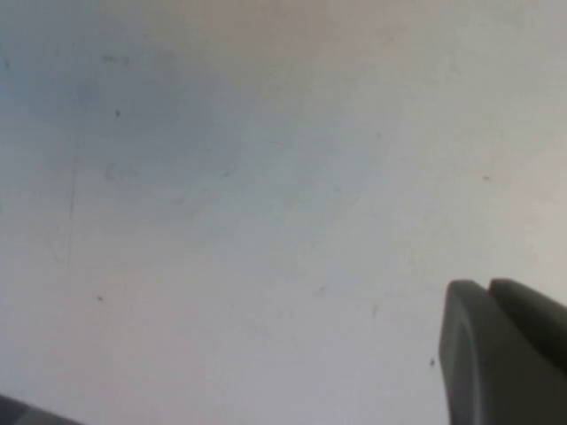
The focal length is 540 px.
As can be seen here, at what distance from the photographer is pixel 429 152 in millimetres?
246

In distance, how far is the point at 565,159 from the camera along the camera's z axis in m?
0.24

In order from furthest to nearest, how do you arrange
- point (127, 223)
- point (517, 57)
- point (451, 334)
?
1. point (127, 223)
2. point (517, 57)
3. point (451, 334)

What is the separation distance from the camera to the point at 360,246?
0.26 meters

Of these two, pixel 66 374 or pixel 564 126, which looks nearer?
pixel 564 126

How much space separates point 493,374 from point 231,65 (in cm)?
20.0

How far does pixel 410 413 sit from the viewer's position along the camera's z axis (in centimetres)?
27.1

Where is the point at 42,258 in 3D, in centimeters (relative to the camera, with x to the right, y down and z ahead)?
(-12.1, 1.7, 27.3)

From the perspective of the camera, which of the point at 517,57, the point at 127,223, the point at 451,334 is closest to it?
the point at 451,334

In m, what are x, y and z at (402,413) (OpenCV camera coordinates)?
(0.061, 0.095, 0.271)

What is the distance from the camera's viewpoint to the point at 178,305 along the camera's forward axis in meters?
0.27

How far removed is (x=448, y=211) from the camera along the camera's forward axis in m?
0.25

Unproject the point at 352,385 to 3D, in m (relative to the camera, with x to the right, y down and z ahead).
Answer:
(0.035, 0.081, 0.271)

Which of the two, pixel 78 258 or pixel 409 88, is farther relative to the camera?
pixel 78 258

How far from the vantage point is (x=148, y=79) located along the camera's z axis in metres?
0.25

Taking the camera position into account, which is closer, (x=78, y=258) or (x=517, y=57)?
(x=517, y=57)

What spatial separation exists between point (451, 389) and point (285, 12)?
0.18 meters

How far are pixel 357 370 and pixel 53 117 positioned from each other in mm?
192

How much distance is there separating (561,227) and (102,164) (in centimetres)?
21.5

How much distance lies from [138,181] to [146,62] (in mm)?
56

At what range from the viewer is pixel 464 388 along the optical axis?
0.337 feet

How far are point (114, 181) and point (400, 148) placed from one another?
0.450ft

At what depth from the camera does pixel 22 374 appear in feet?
0.94
